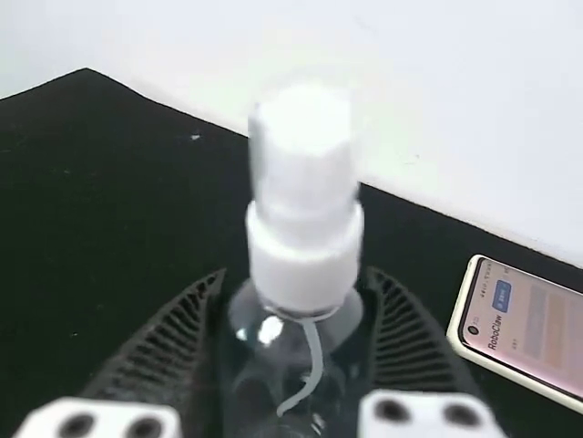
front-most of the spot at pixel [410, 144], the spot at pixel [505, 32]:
The spot at pixel [505, 32]
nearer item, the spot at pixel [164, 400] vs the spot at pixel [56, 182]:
The spot at pixel [164, 400]
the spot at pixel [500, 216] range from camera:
11.8 inches
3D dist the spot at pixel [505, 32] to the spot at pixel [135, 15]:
12.7 inches
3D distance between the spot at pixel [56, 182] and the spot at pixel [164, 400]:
9.8 inches
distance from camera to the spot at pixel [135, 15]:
15.7 inches
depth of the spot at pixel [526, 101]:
10.5 inches
